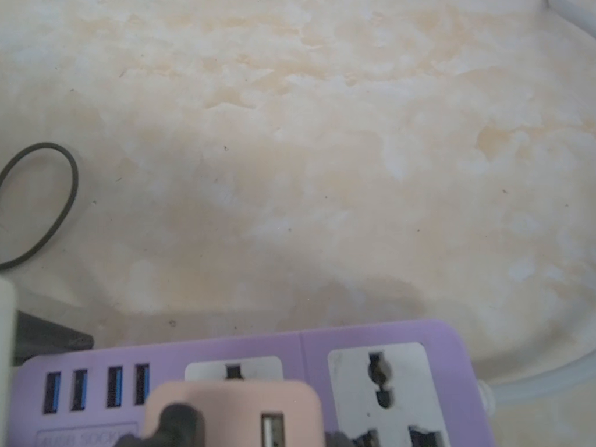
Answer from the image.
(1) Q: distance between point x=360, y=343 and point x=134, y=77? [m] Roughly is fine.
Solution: Approximately 0.17m
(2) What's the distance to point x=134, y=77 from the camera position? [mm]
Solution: Approximately 199mm
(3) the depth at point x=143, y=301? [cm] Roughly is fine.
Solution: Approximately 16cm
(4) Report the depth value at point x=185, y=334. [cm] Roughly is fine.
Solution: Approximately 16cm
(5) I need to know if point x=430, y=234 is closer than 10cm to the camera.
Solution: No
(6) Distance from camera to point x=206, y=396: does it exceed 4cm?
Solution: Yes
